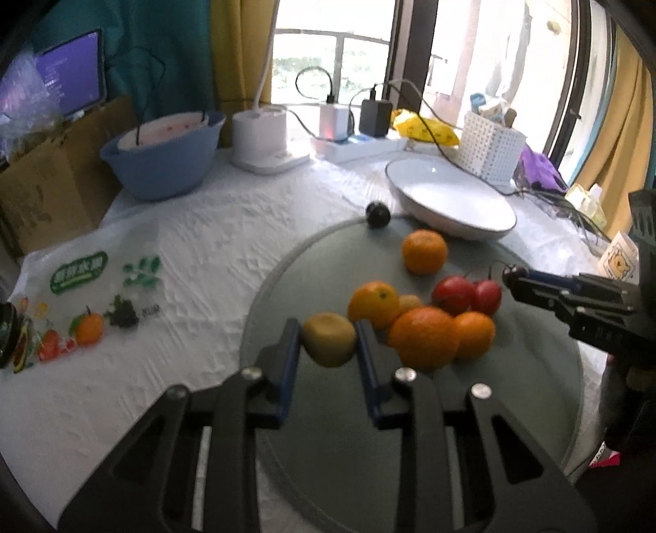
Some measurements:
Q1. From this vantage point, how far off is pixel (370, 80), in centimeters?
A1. 166 centimeters

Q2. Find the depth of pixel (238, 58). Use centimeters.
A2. 25 centimeters

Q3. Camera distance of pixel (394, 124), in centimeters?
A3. 41 centimeters

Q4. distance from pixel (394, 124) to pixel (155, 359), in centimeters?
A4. 50 centimeters

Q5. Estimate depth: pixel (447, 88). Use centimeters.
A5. 158 centimeters

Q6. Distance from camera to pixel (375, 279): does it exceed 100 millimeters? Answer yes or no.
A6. yes

